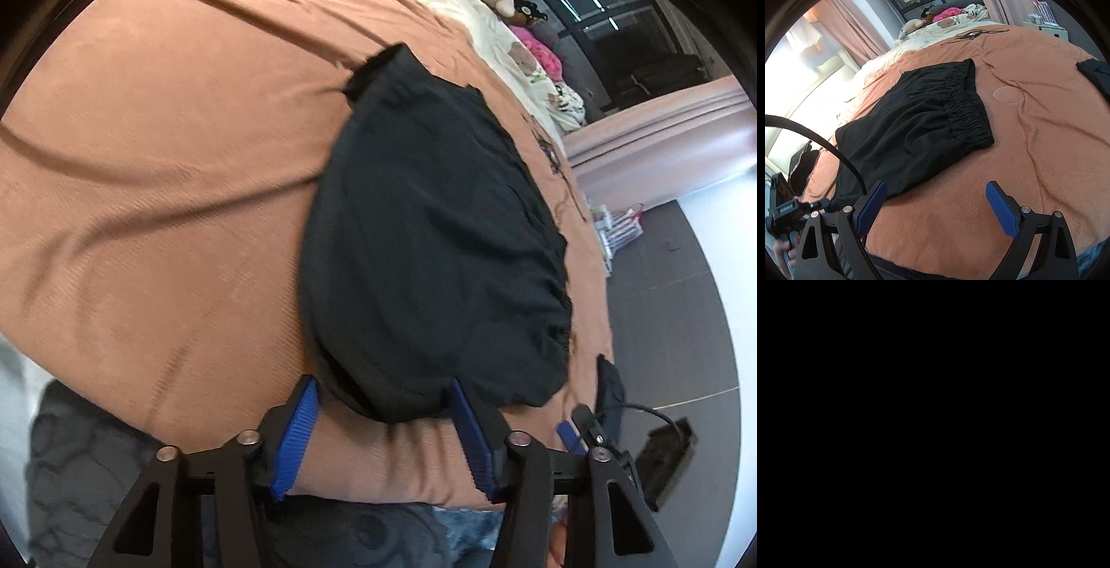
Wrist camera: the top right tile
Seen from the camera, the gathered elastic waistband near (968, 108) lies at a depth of 6.9 inches.
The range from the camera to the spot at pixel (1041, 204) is 3.4 inches.
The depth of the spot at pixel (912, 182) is 5.8 inches.
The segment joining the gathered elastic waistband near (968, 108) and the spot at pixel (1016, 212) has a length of 5.7 inches.
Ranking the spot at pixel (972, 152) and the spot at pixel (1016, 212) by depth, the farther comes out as the spot at pixel (972, 152).
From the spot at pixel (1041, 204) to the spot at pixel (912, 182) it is 5.4 inches.
